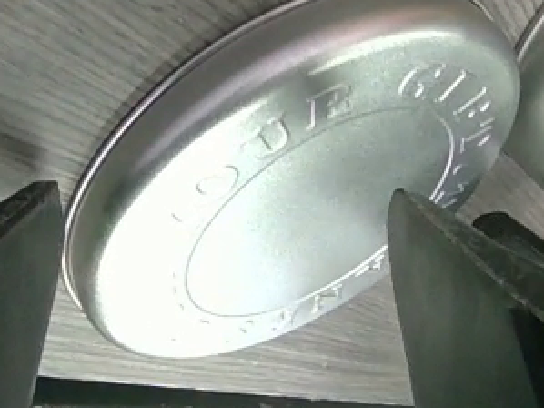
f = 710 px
(1) Compute the depth of point column 73, row 401 in camera coordinates.
Solution: Roughly 24 cm.
(2) Report the depth value at point column 413, row 177.
Solution: Roughly 20 cm.
(3) Measure point column 151, row 13 to point column 73, row 401, straight line.
Solution: I'd say 15 cm.
